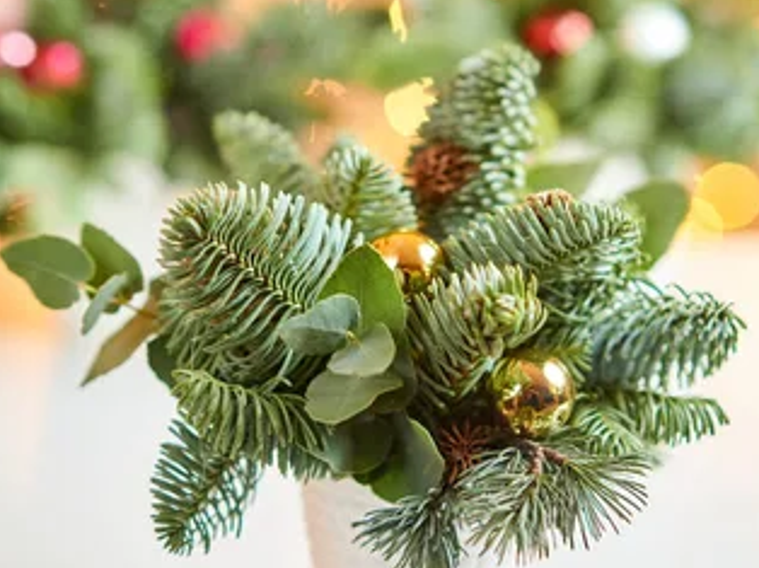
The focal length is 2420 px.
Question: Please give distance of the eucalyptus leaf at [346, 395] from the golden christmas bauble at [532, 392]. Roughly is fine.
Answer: Around 0.06 m, point to point.

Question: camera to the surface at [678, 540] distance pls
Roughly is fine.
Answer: 1.12 m or so.

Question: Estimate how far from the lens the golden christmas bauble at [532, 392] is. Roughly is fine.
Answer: Depth: 0.83 m.

